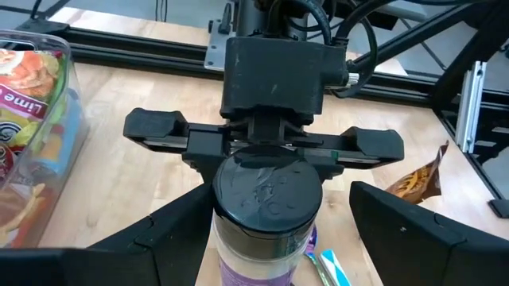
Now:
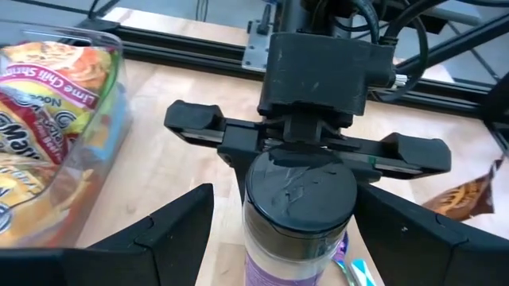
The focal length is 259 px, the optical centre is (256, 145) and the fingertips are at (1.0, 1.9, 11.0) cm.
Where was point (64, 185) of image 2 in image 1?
[10, 203]
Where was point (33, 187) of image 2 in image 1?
out of view
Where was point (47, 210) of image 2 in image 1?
out of view
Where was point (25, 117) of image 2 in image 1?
out of view
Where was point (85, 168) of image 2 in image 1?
[35, 182]
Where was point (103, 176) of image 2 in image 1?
[58, 190]
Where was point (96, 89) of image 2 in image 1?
[43, 96]
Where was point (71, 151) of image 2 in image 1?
[16, 165]
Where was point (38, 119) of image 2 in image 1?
out of view
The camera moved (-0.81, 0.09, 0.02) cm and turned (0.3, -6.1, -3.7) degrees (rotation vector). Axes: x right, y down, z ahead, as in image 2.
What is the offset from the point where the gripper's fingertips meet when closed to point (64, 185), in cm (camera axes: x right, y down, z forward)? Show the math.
Match in image 1: (10, 203)
Lens distortion: small
With the camera's turn undone = (10, 203) rotated by (-0.3, 6.1, 3.7) degrees = (55, 185)
Shift in x = 55 - 64 = -9 px, too small to triangulate
Estimated depth ~ 21.6 cm
Right of the camera ~ -16.3 cm
Down from the camera ~ 3.4 cm
Offset = (right, down, depth) - fingertips = (-16.3, 3.4, 21.6) - (1.0, 1.9, 11.0) = (-17.3, 1.5, 10.6) cm
Would closing now pinch that exact spot? no
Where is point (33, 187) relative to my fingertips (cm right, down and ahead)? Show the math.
Match in image 1: out of view, so can't triangulate
Estimated depth ~ 18.8 cm
Right of the camera ~ -16.4 cm
Down from the camera ~ 3.1 cm
Offset = (right, down, depth) - fingertips = (-16.4, 3.1, 18.8) - (1.0, 1.9, 11.0) = (-17.4, 1.2, 7.8) cm
Would closing now pinch that exact spot? no
